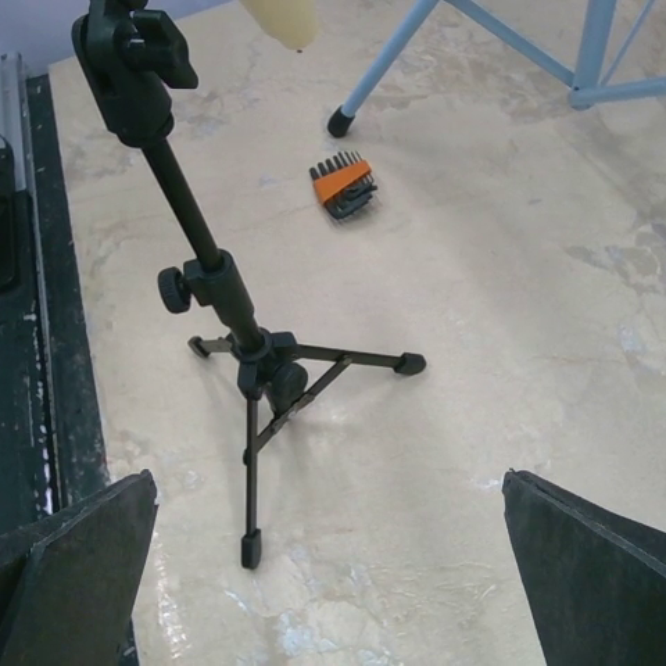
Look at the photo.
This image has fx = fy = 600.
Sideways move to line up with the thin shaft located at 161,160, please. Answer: left by 61 mm
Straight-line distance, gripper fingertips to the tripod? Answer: 148 mm
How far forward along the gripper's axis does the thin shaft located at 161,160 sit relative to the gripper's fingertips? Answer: 124 mm
